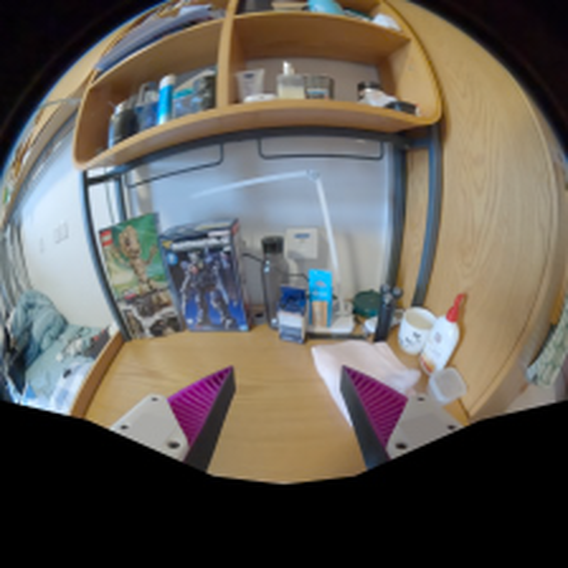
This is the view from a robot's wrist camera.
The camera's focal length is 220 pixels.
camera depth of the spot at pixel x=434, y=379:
35.5cm
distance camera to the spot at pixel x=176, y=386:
44.0cm
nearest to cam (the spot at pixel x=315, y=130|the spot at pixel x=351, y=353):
The spot at pixel x=315, y=130
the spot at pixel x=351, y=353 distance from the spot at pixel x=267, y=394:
22.4cm
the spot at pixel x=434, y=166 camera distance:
35.5cm
